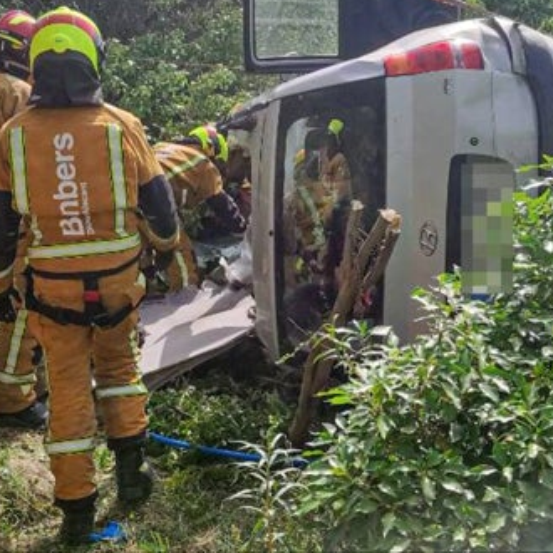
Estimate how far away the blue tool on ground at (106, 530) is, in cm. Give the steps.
Opposite edges: (90, 535), (125, 534)
Actual span ≈ 13.1 cm
Span in pixels = √((125 - 90)² + (535 - 534)²) = 35 px
Focal length ≈ 920 px
Distance from the camera = focal length × actual span / span in pixels = 920 × 13.1 / 35 = 344.3 cm
